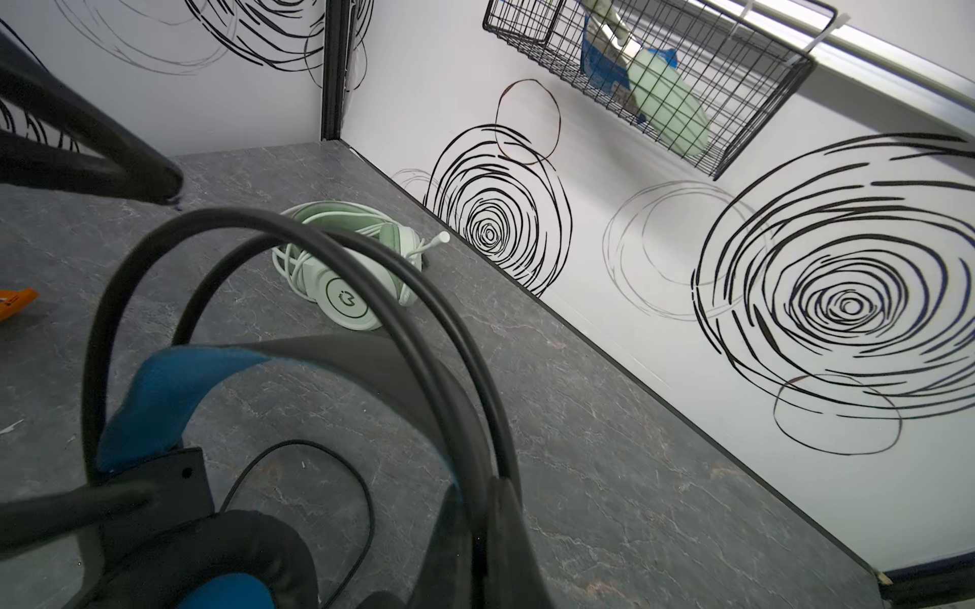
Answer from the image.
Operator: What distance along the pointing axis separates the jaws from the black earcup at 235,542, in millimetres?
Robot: The forward distance from the fingertips along the approach axis to the black earcup at 235,542 is 31 millimetres.
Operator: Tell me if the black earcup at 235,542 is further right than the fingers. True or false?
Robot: False
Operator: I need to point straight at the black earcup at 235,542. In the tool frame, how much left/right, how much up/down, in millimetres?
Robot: Aligning the claw with the black earcup at 235,542 in gripper coordinates takes 107 millimetres left and 71 millimetres down.
